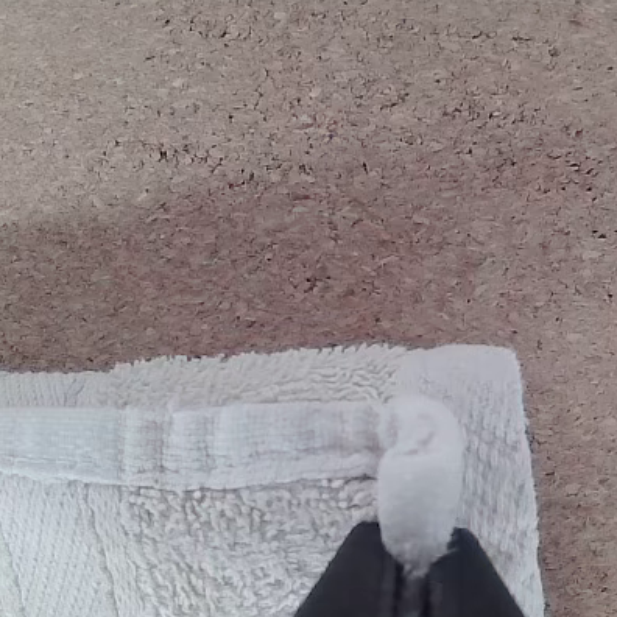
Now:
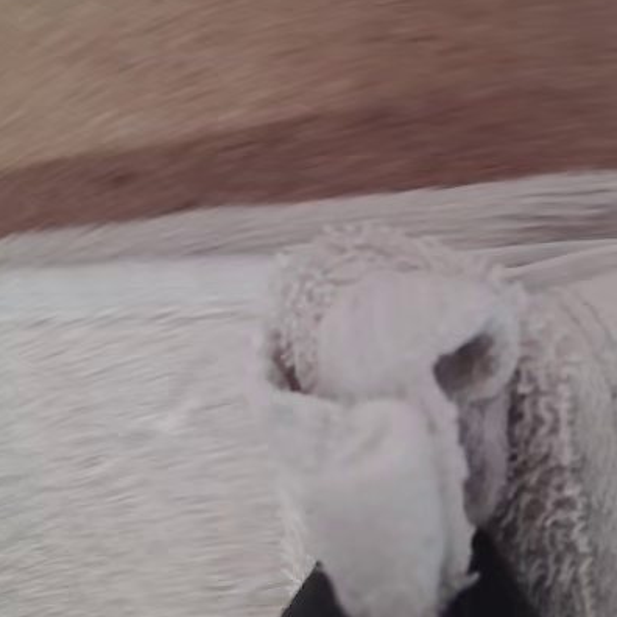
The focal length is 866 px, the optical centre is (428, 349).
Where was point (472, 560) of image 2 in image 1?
on the gripper
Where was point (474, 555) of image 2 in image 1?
on the gripper
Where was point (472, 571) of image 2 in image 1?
on the gripper
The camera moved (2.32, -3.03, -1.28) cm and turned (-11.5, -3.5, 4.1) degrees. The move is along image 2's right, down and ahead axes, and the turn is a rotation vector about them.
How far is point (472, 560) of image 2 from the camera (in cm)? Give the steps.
In image 1: it moves with the camera, so can't triangulate
Depth by eye ≈ 8.1 cm
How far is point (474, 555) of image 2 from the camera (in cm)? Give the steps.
In image 1: it moves with the camera, so can't triangulate
Depth by eye ≈ 8.3 cm
